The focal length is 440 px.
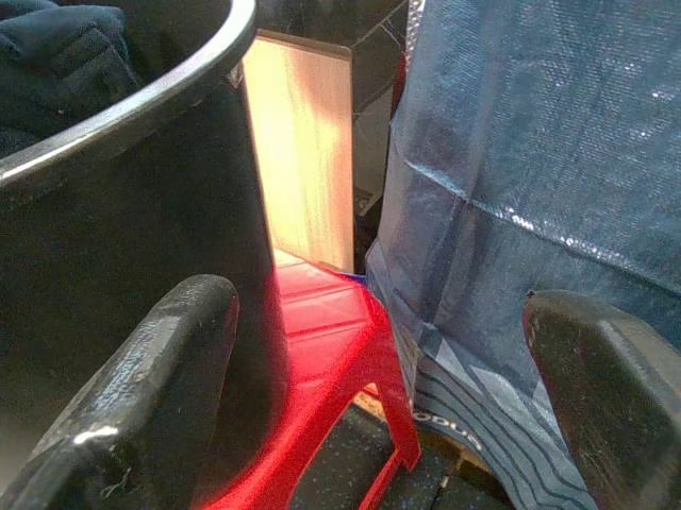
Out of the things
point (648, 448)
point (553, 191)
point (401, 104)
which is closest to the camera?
point (648, 448)

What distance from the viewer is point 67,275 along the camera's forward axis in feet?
0.46

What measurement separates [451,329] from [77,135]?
1.389 ft

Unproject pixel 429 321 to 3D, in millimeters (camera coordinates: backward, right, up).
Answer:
(-504, 98, -79)

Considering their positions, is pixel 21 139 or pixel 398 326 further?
pixel 398 326

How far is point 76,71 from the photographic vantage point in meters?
0.23

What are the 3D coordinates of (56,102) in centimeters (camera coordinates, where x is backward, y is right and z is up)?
(-23.3, -15.9, 8.4)

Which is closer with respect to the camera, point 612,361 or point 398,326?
point 612,361

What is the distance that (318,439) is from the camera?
1.211ft

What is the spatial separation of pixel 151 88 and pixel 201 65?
0.02 m

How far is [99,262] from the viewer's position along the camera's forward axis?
0.15 m

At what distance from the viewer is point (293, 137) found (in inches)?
28.67

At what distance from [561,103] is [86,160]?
0.31 metres

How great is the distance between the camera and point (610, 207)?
0.31 m

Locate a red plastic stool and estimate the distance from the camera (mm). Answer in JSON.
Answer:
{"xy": [329, 318], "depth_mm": 395}

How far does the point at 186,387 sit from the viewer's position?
6.8 centimetres

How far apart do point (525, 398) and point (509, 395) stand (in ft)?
0.06

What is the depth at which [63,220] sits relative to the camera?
0.420ft
